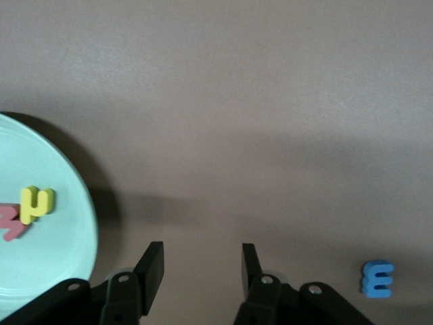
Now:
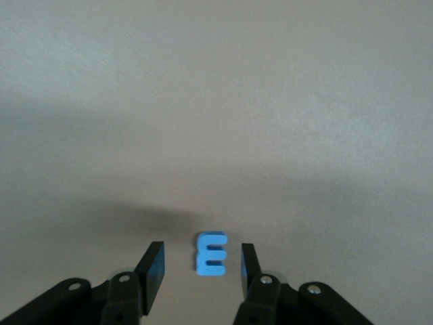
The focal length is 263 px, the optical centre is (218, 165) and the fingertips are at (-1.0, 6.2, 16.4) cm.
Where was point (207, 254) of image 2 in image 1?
[376, 280]
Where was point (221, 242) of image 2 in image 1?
[388, 270]
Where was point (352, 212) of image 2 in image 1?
out of view
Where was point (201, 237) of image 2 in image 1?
[370, 266]
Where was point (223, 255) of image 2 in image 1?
[390, 281]
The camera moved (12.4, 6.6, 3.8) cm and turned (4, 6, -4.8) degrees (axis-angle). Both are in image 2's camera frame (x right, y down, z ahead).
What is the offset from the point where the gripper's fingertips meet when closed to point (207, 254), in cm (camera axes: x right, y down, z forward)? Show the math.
In image 1: (376, 280)
Lens distortion: small
With the camera's turn undone = (376, 280) rotated by (-4, -6, 4.8) degrees = (335, 307)
Parallax in x = 335 - 207 = 128 px
Pixels from centre = 335 - 218 = 117 px
Depth = (focal length · move right - pixels from centre · move ahead) / parallax = (263 · 12.4 - 117 · 3.8) / 128 = (3261.2 - 444.6) / 128 = 2816.6 / 128 = 22.0 cm
Right of the camera = (x - centre x) · depth / focal length = (207 - 218) · 22.0 / 263 = -0.9 cm
Down from the camera = (y - centre y) · depth / focal length = (254 - 165) · 22.0 / 263 = 7.4 cm
Offset = (right, down, depth) - fingertips = (-0.9, 7.4, 22.0) - (-1.0, 6.2, 16.4) = (0.1, 1.2, 5.6) cm
Between the fingers? no
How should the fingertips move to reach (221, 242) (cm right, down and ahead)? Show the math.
In image 1: (388, 270)
Lens distortion: small
With the camera's turn undone = (388, 270) rotated by (-4, -6, 4.8) degrees = (346, 298)
Parallax in x = 346 - 221 = 125 px
Pixels from centre = 346 - 218 = 128 px
Depth = (focal length · move right - pixels from centre · move ahead) / parallax = (263 · 12.4 - 128 · 3.8) / 125 = (3261.2 - 486.4) / 125 = 2774.8 / 125 = 22.2 cm
Right of the camera = (x - centre x) · depth / focal length = (221 - 218) · 22.2 / 263 = 0.3 cm
Down from the camera = (y - centre y) · depth / focal length = (242 - 165) · 22.2 / 263 = 6.5 cm
Offset = (right, down, depth) - fingertips = (0.3, 6.5, 22.2) - (-1.0, 6.2, 16.4) = (1.3, 0.3, 5.8) cm
Between the fingers? no
